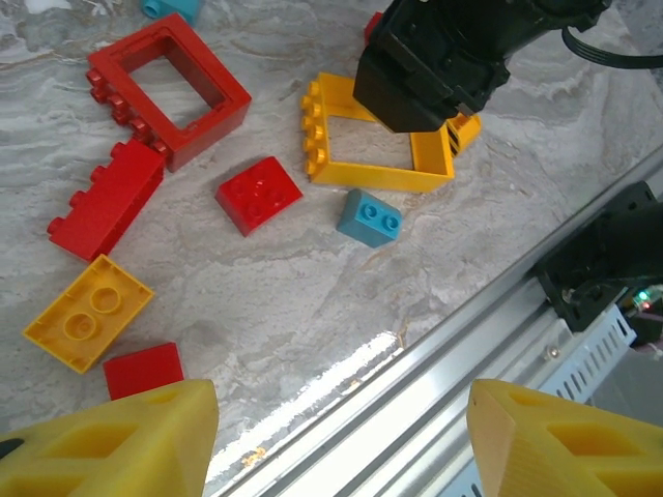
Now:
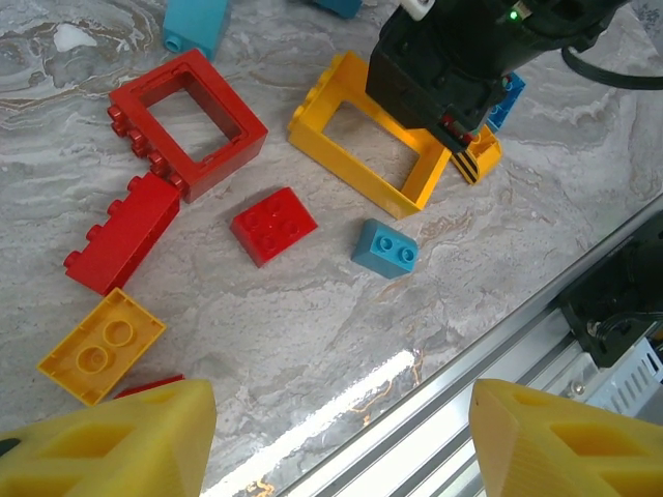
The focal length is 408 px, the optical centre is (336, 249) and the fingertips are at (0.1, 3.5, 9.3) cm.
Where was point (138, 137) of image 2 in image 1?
[120, 102]
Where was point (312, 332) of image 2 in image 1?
[299, 300]
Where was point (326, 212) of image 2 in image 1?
[311, 183]
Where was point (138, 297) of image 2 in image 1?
[123, 266]
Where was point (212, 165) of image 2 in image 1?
[197, 132]
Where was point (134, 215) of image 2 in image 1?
[117, 182]
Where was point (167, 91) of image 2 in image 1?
[147, 57]
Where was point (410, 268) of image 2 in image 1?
[394, 236]
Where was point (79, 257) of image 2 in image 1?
[62, 223]
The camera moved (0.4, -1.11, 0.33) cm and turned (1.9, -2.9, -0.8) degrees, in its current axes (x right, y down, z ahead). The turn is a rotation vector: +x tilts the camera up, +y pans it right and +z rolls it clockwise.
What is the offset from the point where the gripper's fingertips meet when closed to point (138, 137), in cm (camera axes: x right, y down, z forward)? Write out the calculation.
Match in image 1: (120, 102)
Lens distortion: small
With the camera's turn undone = (120, 102) rotated by (-1.9, 2.9, 0.8) degrees = (150, 118)
Shift in y = 118 - 137 = -19 px
Pixels from centre = 118 - 249 = -131 px
Depth = (focal length * move down - pixels from centre * move ahead) / shift = (408 * (-1.11) - (-131) * 0.33) / (-19) = (-452.88 - (-43.23)) / (-19) = -409.65 / (-19) = 21.6 cm
Right of the camera = (x - centre x) * depth / focal length = (138 - 336) * 21.6 / 408 = -10.5 cm
Down from the camera = (y - centre y) * depth / focal length = (137 - 249) * 21.6 / 408 = -5.9 cm
Offset = (right, down, depth) - fingertips = (-10.5, -5.9, 21.6) - (0.1, 3.5, 9.3) = (-10.6, -9.4, 12.3) cm
Between the fingers? no
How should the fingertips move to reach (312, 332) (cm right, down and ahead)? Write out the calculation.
Match in image 1: (299, 300)
Lens distortion: small
With the camera's turn undone = (299, 300) rotated by (-1.9, 2.9, 0.8) degrees = (319, 313)
Shift in y = 313 - 332 = -19 px
Pixels from centre = 313 - 249 = 64 px
Depth = (focal length * move down - pixels from centre * move ahead) / shift = (408 * (-1.11) - 64 * 0.33) / (-19) = (-452.88 - 21.12) / (-19) = -474 / (-19) = 24.9 cm
Right of the camera = (x - centre x) * depth / focal length = (312 - 336) * 24.9 / 408 = -1.5 cm
Down from the camera = (y - centre y) * depth / focal length = (332 - 249) * 24.9 / 408 = 5.1 cm
Offset = (right, down, depth) - fingertips = (-1.5, 5.1, 24.9) - (0.1, 3.5, 9.3) = (-1.6, 1.6, 15.6) cm
Between the fingers? no
